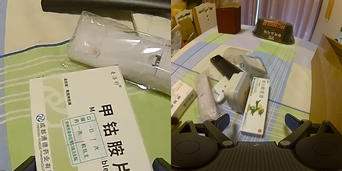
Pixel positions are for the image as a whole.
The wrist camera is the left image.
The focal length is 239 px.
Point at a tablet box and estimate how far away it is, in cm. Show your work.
Pixel: (93, 142)
Opposite edges: (35, 159), (143, 144)
Size in pixels = √((143 - 35)² + (159 - 144)²) = 109 px
Real size ≈ 6.9 cm
Depth = focal length · real size / size in pixels = 239 · 6.9 / 109 = 15.1 cm
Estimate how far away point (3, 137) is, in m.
0.18
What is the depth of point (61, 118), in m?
0.16
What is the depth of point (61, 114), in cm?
16.0
